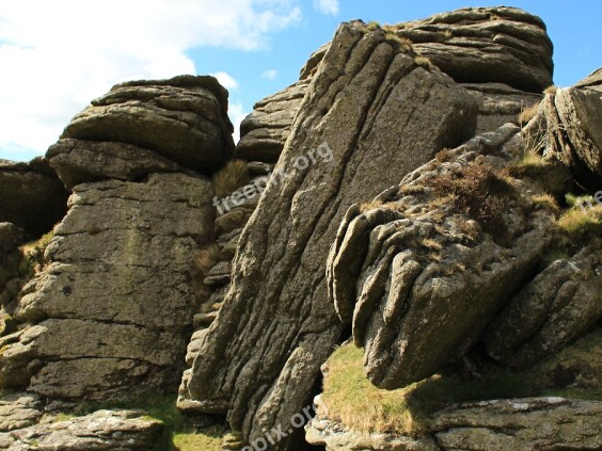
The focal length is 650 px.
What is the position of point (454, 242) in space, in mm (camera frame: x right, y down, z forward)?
(4196, 465, 17936)

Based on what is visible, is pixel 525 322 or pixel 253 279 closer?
pixel 525 322

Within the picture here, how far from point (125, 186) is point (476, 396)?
18268mm

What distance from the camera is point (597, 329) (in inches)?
748

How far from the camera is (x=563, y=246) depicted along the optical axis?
20.2 metres

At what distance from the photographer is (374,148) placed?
23498mm

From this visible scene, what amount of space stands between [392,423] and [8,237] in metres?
21.8

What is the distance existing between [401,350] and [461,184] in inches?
227

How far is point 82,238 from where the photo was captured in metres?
28.3

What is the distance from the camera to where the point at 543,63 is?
106 feet

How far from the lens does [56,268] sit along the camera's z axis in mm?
27827

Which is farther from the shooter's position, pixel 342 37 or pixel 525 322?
pixel 342 37

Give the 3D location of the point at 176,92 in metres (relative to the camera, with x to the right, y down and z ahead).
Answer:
(-5.76, -6.18, 30.11)

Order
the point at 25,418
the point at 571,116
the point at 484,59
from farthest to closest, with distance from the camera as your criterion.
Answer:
the point at 484,59, the point at 25,418, the point at 571,116

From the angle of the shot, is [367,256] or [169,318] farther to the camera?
[169,318]

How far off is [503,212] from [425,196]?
2.60 m

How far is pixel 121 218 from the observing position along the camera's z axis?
2860 cm

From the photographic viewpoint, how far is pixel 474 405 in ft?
55.0

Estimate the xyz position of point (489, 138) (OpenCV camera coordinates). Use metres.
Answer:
(6.68, -3.11, 23.14)

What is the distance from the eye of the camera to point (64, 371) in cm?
2634

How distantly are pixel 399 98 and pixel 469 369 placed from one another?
1018 cm

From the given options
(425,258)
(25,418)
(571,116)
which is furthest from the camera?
(25,418)

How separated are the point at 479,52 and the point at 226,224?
14.5 metres
